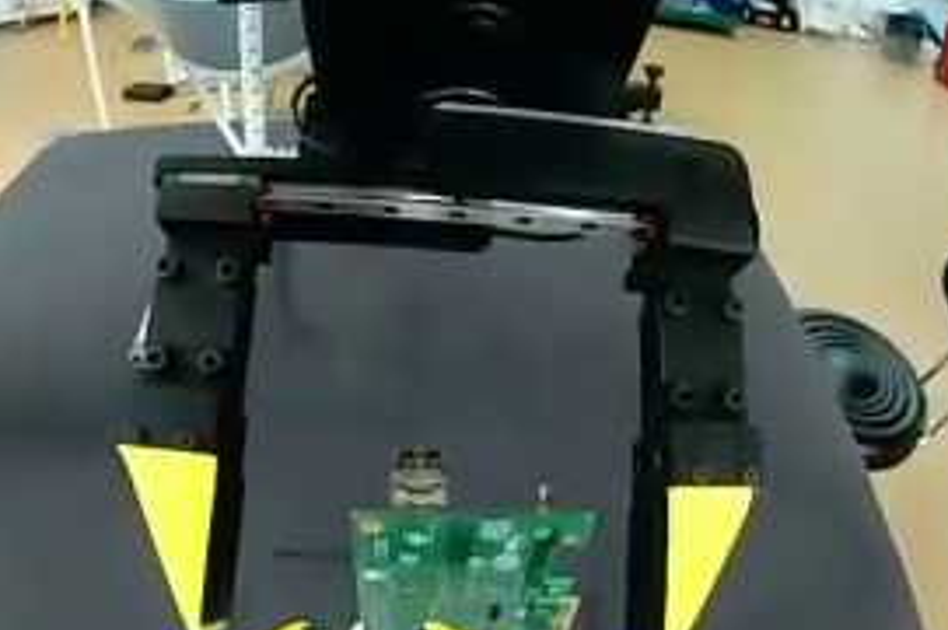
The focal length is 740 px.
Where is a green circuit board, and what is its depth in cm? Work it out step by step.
Position in the image: (477, 572)
Edges: (357, 585), (570, 589)
Span in the image = √((570 − 357)² + (589 − 585)²) = 213 px
Real span ≈ 6.4 cm
Depth = focal length × real span ÷ span in the image = 740 × 6.4 ÷ 213 = 22.2 cm
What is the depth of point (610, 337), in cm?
46.1
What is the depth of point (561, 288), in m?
0.501
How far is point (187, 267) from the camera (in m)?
0.153
